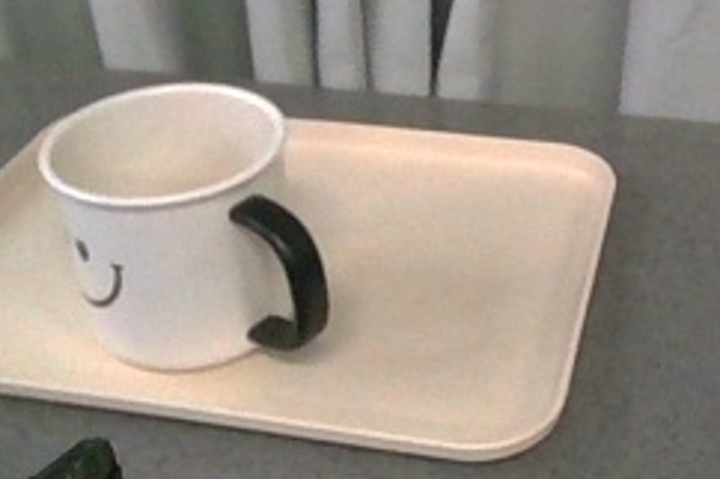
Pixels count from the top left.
### Would you say the mug at <200, 263> is wider than 30 millimeters?
[1] Yes [2] No
[1]

### In the real world, how long is the mug at <200, 263>?
[1] 525 millimeters [2] 254 millimeters [3] 123 millimeters [4] 1084 millimeters
[3]

